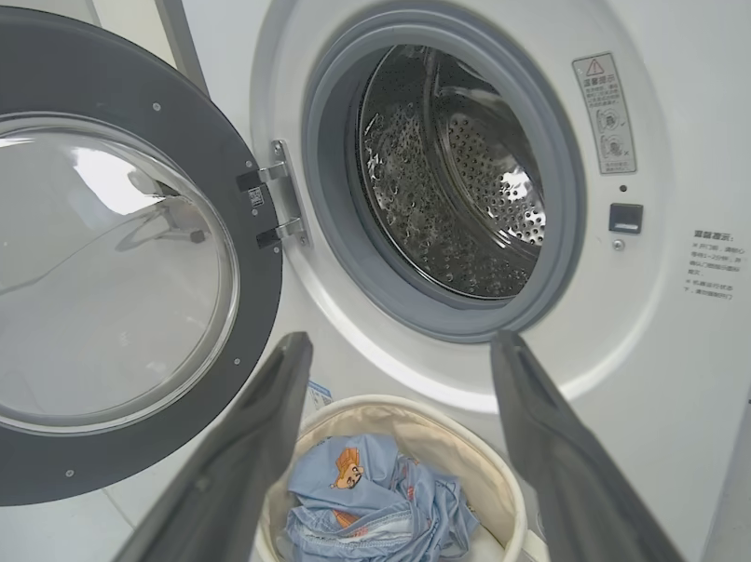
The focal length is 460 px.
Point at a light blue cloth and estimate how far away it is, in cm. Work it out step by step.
Position in the image: (382, 524)
Edge pixels: (289, 514), (472, 530)
Apparent size = √((472 − 289)² + (530 − 514)²) = 184 px
Real size ≈ 19.8 cm
Distance from the camera = focal length × real size ÷ apparent size = 460 × 19.8 ÷ 184 = 49.5 cm
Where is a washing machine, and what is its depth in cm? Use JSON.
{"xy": [485, 152], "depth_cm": 78.0}
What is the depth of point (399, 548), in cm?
44.6
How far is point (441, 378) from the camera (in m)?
0.567
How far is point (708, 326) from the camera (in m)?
0.315
